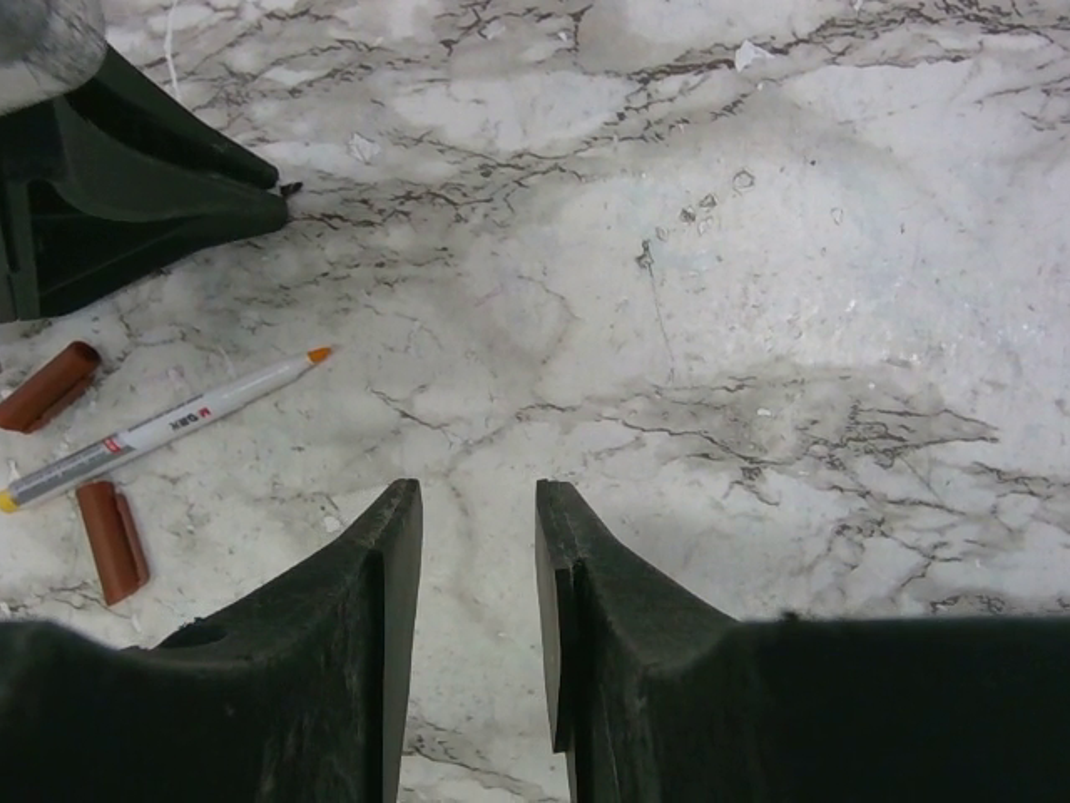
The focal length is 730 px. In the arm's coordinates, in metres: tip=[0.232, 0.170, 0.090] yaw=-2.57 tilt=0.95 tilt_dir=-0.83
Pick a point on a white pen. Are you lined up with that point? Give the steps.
White pen: pixel (219, 402)
Where the gripper would land, going straight down: (544, 478)
Offset right in the picture ≈ -0.105 m
Offset up in the picture ≈ 0.025 m
Picture right, in the arm's axes = (cos(yaw), sin(yaw)) = (cos(-2.57), sin(-2.57)) = (-0.841, -0.541)
Picture up, in the arm's axes = (-sin(yaw), cos(yaw)) = (0.541, -0.841)
Move = offset right · picture right + offset up · picture up = -0.105 · (-0.841, -0.541) + 0.025 · (0.541, -0.841) = (0.102, 0.036) m
Target = tip + move = (0.232, 0.170) + (0.102, 0.036) = (0.334, 0.206) m
Distance to move = √(0.102² + 0.036²) = 0.108 m
Lined up (within 0.02 m)? 0.108 ≥ 0.02, so no
